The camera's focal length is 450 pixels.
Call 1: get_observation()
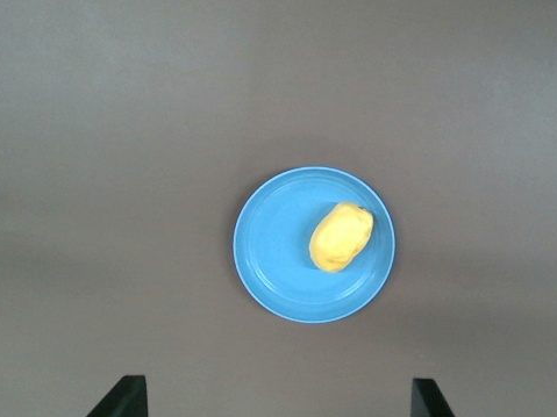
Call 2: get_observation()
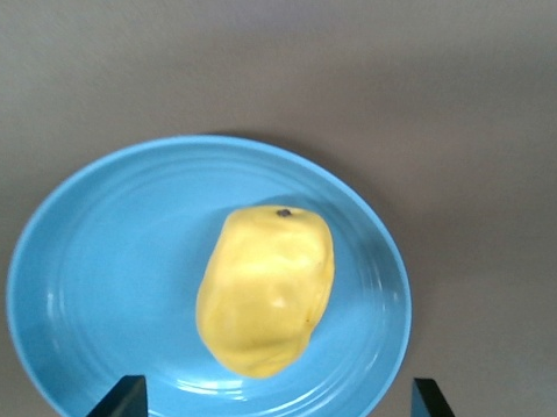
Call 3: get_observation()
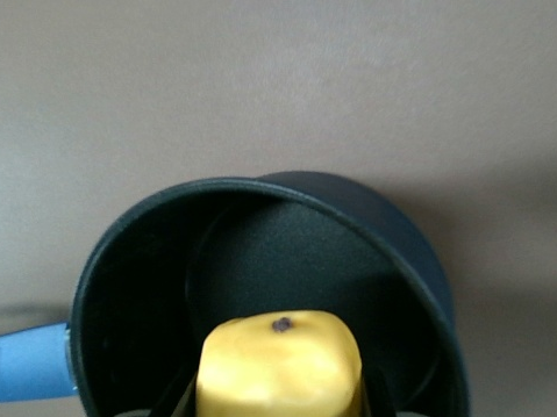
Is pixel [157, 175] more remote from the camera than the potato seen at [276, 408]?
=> yep
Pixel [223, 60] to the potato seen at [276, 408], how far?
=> It comes to 188 millimeters.
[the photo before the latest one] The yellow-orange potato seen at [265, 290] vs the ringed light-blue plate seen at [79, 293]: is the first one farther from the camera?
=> nope
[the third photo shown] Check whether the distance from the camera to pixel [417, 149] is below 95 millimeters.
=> nope
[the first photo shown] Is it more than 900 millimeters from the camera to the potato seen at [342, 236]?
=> nope
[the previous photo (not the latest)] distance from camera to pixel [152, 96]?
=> The depth is 216 millimeters.
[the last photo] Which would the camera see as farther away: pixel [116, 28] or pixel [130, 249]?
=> Pixel [116, 28] sits farther back.
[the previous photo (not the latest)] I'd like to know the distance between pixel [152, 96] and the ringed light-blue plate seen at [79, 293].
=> About 109 millimeters, straight-line.
